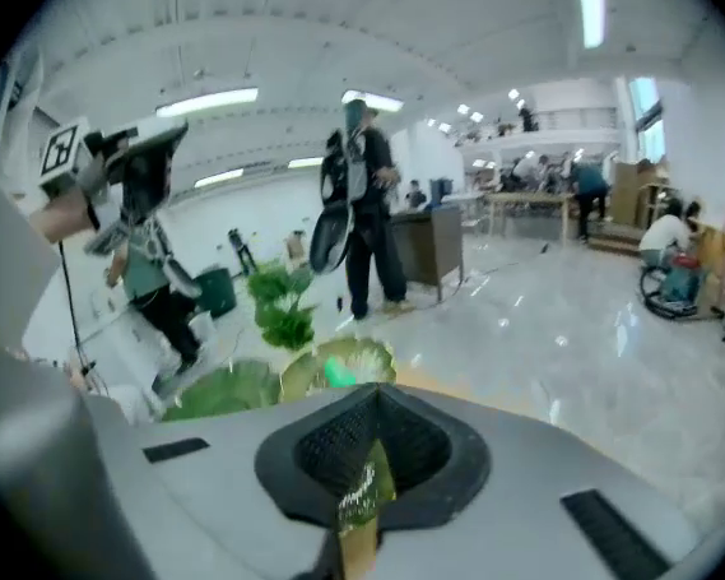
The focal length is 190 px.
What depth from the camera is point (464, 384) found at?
83.9cm

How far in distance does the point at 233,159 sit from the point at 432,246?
17.089 ft

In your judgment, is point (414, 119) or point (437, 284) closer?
point (437, 284)

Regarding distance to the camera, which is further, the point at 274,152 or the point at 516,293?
the point at 274,152

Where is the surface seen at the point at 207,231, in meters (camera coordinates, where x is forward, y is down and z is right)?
(4.684, -1.666, -4.521)

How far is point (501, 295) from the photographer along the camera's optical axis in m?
1.41

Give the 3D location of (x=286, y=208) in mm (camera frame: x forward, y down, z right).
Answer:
(5603, -2535, -2417)

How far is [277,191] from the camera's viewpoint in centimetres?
532.9

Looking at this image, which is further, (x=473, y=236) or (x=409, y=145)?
(x=409, y=145)

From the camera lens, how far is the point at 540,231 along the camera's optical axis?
2.55m

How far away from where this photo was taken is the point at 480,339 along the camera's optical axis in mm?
1068

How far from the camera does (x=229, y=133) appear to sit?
2598 millimetres

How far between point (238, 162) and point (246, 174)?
0.62 m

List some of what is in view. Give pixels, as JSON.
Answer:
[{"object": "small green-and-yellow packet", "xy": [363, 497]}]

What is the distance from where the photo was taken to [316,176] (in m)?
5.68

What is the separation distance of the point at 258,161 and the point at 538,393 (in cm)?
647.8

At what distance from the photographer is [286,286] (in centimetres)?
53.2

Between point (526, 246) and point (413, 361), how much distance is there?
2650 mm
